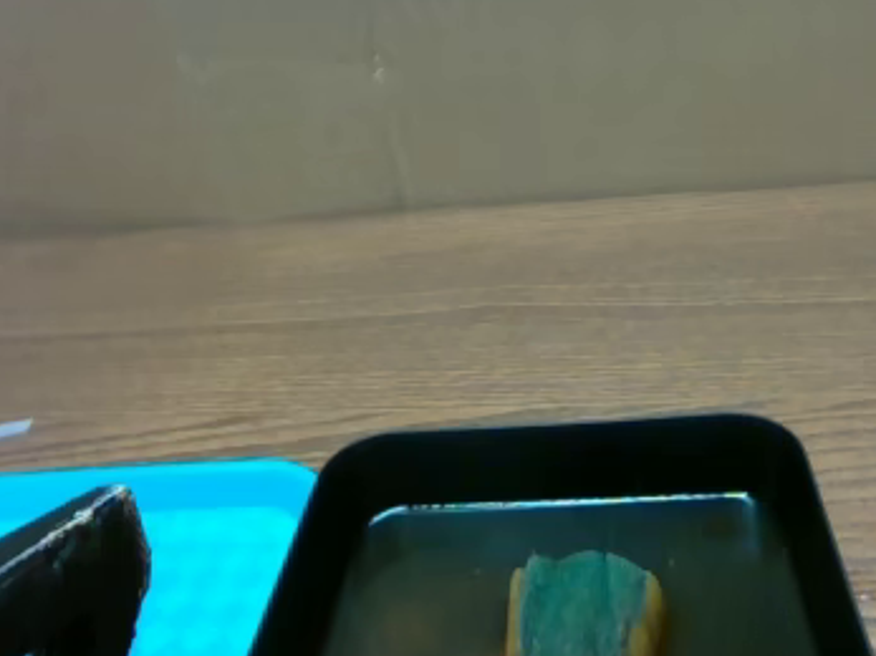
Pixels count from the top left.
| depth reading for the black tray at (677, 490) (m) | 0.339 |
| required lateral move for the black tray at (677, 490) | right |
